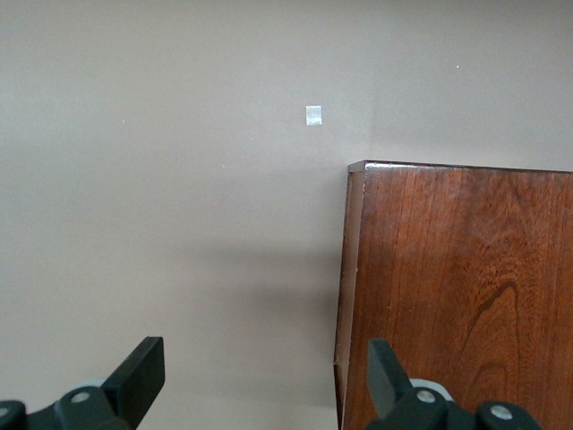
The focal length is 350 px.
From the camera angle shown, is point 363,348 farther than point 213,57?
No

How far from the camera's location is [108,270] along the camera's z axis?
60.3 centimetres

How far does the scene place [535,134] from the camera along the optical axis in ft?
1.73

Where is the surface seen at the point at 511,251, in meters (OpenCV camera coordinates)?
(0.225, 0.033, 0.348)

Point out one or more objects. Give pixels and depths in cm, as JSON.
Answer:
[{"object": "box", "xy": [457, 291], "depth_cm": 35.7}]

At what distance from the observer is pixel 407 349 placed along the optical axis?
1.206 ft

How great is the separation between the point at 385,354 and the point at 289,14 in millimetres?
541

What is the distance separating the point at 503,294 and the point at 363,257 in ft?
0.49

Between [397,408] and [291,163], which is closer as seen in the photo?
[397,408]

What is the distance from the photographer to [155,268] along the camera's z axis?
1.957 ft

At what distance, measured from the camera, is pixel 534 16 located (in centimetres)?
50.8

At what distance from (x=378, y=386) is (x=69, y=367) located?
69.6 cm

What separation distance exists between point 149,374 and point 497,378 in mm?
376

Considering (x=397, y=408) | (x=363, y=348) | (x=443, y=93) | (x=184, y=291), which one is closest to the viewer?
(x=397, y=408)

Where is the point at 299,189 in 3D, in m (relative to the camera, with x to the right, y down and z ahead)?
(0.016, -0.048, 0.563)

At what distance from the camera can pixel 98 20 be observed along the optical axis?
550 mm

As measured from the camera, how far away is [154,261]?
59.5cm

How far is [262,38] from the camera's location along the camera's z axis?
0.54 meters
